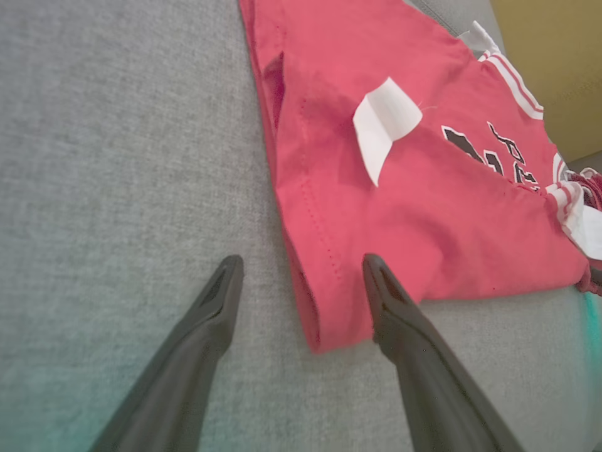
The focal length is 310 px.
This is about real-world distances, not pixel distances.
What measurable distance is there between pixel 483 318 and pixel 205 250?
174 millimetres

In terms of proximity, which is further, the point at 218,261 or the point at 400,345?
the point at 218,261

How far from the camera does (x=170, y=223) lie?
0.302 ft

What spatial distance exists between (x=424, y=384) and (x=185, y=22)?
0.461 ft

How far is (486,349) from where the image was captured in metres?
0.179

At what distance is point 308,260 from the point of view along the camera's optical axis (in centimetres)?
10.8

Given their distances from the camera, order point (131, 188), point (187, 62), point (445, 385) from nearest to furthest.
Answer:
point (445, 385), point (131, 188), point (187, 62)

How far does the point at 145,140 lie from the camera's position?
3.72 inches

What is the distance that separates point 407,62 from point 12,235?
0.720 feet

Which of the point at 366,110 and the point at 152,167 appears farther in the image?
the point at 366,110

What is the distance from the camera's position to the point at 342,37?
0.556 ft

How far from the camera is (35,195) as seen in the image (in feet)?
0.246

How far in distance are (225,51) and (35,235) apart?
9.3cm

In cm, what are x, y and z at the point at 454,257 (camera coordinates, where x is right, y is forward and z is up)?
(7.6, 15.1, -1.6)

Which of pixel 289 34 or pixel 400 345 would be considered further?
pixel 289 34

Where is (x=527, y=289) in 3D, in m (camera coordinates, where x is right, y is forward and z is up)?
(0.158, 0.208, -0.044)

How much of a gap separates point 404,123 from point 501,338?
155 mm

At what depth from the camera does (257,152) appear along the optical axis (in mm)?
118

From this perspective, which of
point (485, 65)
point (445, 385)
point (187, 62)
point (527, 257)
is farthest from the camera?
point (485, 65)

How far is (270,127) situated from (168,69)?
0.039m

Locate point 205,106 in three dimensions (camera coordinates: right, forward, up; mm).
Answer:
(-34, 110, 42)

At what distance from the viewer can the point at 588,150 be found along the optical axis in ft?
2.485

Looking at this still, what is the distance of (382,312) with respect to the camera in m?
0.082
